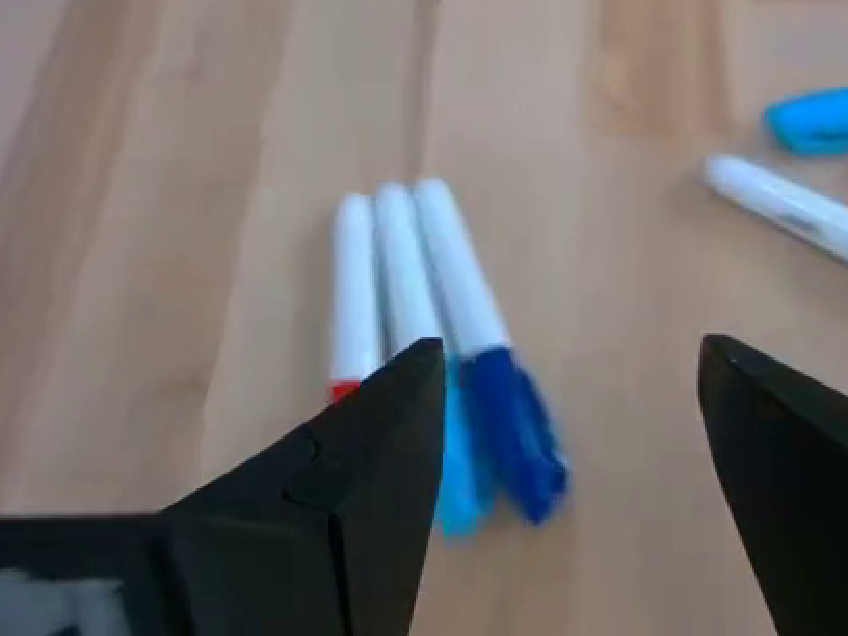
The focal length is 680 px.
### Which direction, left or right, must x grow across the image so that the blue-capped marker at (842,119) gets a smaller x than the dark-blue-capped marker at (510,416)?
left

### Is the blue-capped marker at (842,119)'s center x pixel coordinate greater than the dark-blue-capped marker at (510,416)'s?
yes

